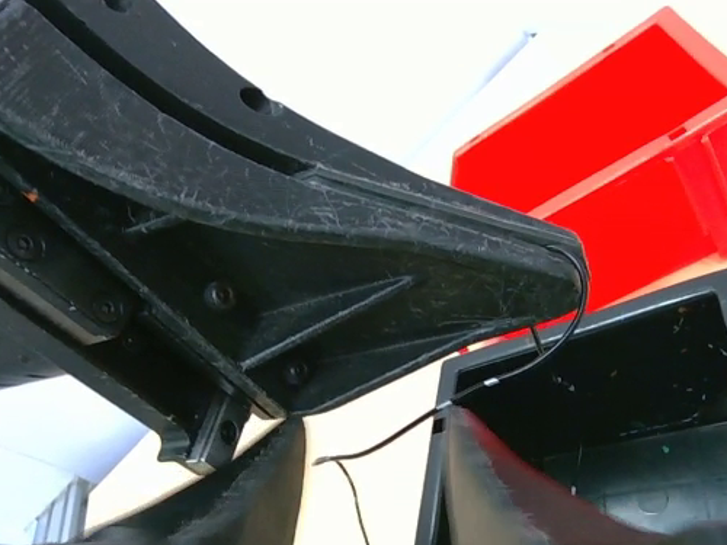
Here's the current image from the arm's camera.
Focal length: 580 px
the red plastic bin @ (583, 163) camera range: 35.8 cm
the red plastic bin left/right from fingers: 12.3 cm right
